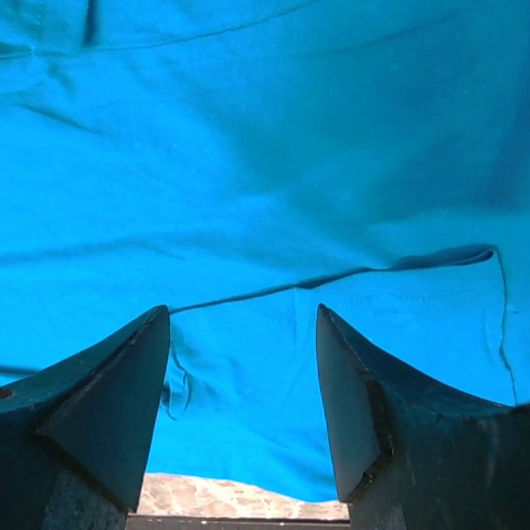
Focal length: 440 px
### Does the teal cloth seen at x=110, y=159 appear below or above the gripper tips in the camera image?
Above

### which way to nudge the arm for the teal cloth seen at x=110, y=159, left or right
Left

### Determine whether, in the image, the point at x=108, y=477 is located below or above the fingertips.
Below

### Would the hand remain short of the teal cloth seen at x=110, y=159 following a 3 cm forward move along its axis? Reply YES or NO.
YES

